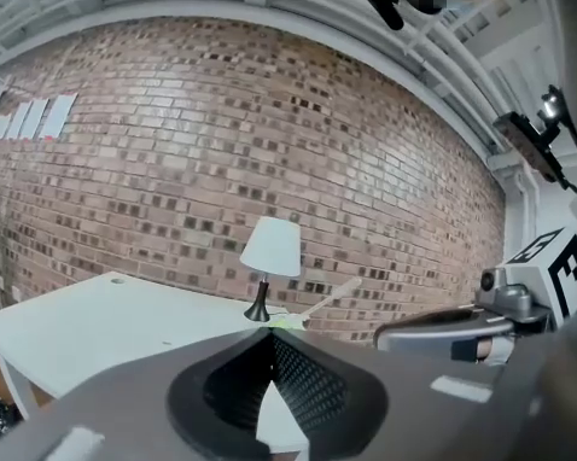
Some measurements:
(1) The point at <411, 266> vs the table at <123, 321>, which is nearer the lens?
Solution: The table at <123, 321>.
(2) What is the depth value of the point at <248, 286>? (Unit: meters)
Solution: 0.757 m.
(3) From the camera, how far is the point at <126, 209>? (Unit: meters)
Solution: 0.611 m.
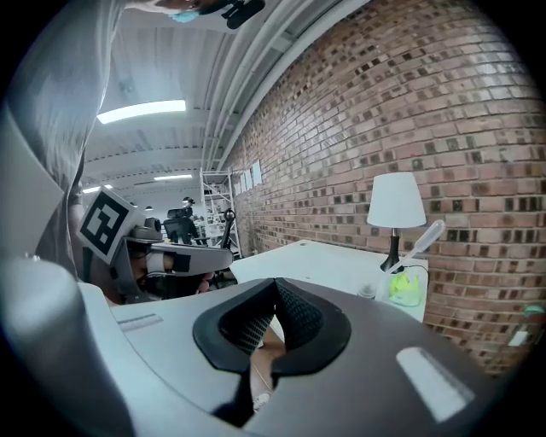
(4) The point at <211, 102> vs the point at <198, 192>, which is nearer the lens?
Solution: The point at <211, 102>.
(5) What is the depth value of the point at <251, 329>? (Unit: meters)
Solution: 0.069 m.
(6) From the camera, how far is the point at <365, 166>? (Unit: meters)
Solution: 0.559 m.
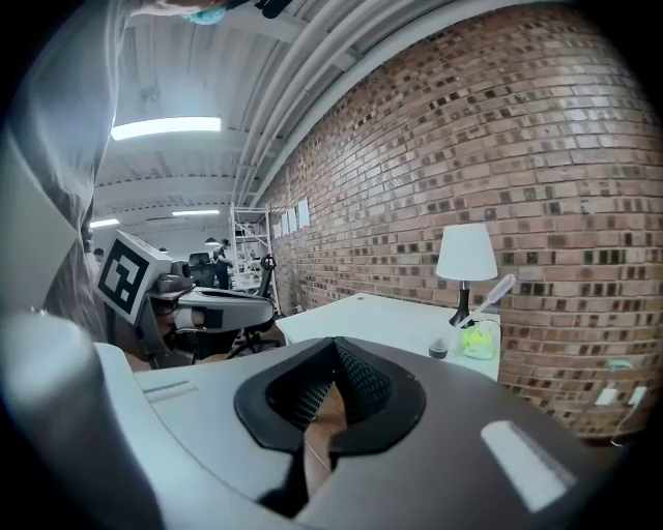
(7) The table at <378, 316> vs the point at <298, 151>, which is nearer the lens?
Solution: The table at <378, 316>.
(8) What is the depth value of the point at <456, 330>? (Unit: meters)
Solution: 0.434 m.
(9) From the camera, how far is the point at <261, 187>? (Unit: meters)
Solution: 2.984 m.
